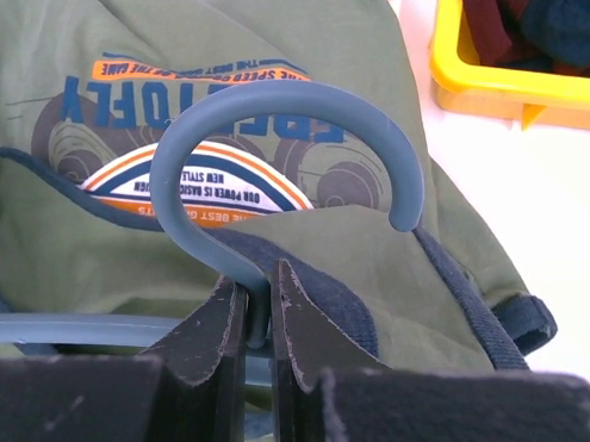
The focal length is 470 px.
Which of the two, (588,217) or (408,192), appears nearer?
(408,192)

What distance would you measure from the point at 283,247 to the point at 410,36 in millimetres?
174

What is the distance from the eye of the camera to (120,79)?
27.1 centimetres

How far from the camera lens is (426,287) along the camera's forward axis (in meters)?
0.199

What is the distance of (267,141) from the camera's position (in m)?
0.250

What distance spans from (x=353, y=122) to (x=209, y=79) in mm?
192

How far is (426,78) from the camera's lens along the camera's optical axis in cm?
29.6

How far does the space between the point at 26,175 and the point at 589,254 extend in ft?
1.101

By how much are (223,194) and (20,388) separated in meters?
0.240

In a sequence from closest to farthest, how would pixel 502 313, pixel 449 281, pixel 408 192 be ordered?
1. pixel 408 192
2. pixel 449 281
3. pixel 502 313

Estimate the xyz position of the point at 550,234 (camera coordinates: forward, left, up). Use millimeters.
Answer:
(272, -146, -7)

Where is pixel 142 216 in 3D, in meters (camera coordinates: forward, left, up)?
(0.272, 0.090, 0.003)

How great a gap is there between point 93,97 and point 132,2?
66 millimetres

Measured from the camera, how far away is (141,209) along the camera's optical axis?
0.915ft

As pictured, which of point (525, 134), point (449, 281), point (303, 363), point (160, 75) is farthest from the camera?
point (525, 134)

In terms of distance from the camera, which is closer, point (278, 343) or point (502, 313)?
point (278, 343)

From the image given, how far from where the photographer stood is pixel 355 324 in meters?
0.174

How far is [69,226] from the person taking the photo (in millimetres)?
273

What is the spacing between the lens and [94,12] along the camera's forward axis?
27.6 cm

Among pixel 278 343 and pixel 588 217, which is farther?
pixel 588 217

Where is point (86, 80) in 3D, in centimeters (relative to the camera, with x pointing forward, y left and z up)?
(27.4, 12.7, 8.5)

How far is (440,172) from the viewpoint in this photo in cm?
27.0

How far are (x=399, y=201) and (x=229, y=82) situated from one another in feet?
0.591
